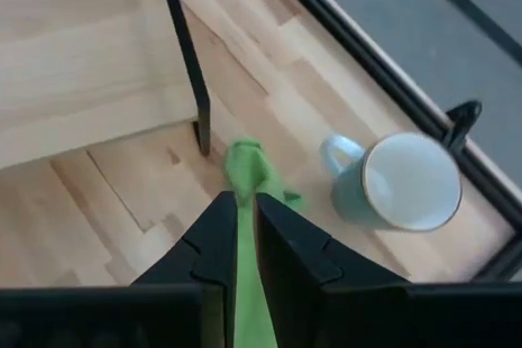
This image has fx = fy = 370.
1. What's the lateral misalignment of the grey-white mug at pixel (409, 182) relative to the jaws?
16.3 centimetres right.
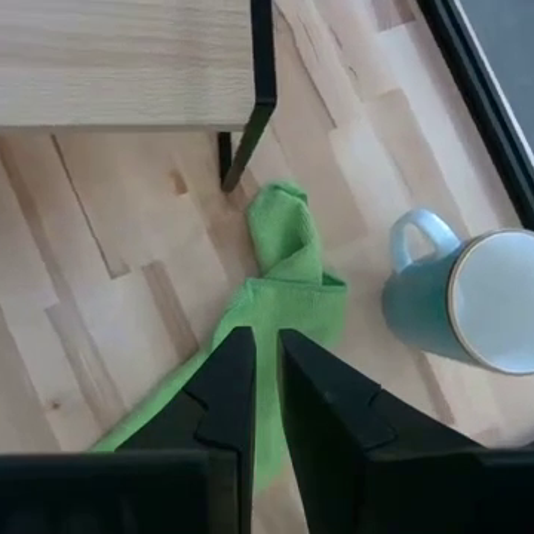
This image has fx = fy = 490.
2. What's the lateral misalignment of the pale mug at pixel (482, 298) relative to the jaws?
14.7 centimetres right.
